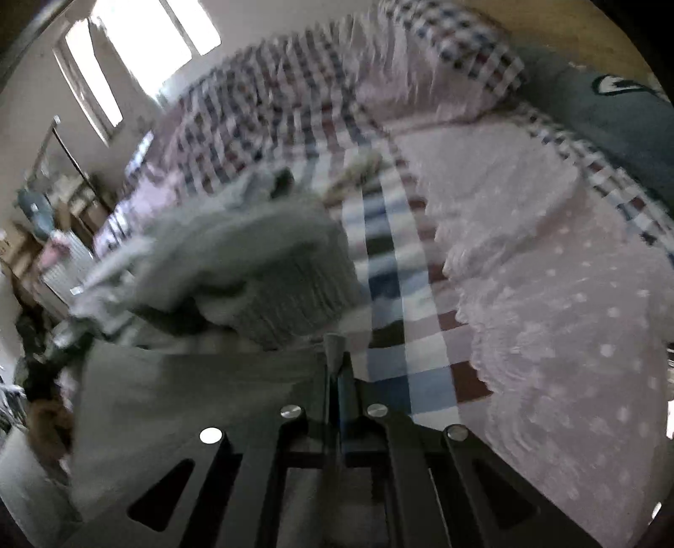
the flat panel located at 181,404 depth value (centimeters) ... 17.4
the checked sheet located at 387,295 distance from viewpoint (centimeters) ... 20.0
depth reading for the point at 513,192 (centimeters) ... 21.3
measured depth of the point at 246,160 (centimeters) ... 53.9
